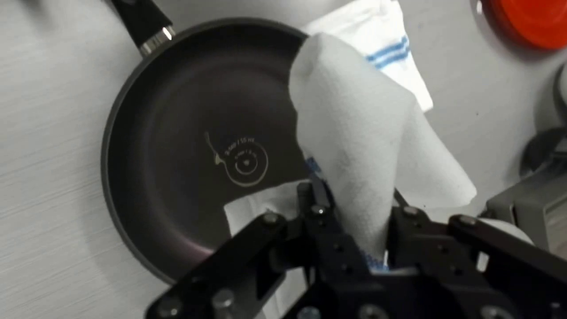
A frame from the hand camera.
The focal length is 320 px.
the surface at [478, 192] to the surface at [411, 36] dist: 27 centimeters
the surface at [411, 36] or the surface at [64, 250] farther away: the surface at [411, 36]
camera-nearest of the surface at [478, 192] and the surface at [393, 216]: the surface at [393, 216]
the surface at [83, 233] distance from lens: 37 centimeters
